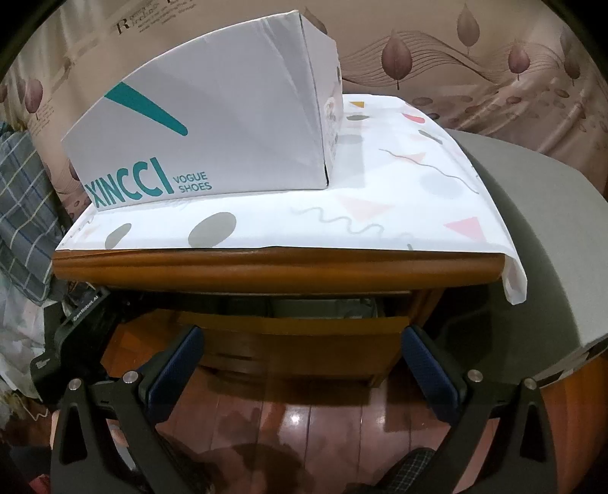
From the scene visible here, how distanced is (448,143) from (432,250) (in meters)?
0.21

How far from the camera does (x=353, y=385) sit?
469mm

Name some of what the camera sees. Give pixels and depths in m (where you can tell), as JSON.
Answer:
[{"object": "white shoe box", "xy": [213, 129], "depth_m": 0.108}, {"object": "nightstand", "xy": [274, 266], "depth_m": 0.112}, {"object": "patterned cover", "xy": [380, 212], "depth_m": 0.114}, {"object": "drawer", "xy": [288, 331]}, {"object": "underwear", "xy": [322, 305], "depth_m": 0.268}]

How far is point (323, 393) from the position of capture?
0.47m

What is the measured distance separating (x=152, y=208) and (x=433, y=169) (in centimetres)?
21.8

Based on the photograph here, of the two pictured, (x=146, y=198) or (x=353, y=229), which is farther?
(x=146, y=198)

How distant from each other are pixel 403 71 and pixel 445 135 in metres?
0.19

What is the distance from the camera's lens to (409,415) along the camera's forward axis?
1.293ft

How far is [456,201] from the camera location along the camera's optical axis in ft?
0.37

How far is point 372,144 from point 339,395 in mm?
495

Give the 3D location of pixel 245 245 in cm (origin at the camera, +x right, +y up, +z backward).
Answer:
(-2.7, 0.6, -11.0)

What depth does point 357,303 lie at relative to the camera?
0.891ft

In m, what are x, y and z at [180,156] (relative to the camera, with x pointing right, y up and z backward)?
(-0.076, 0.063, -0.122)

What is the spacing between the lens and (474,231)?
9.5cm

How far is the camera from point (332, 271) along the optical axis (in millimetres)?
108

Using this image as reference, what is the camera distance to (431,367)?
73 mm

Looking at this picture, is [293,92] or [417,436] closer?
[293,92]

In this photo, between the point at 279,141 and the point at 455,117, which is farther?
the point at 455,117
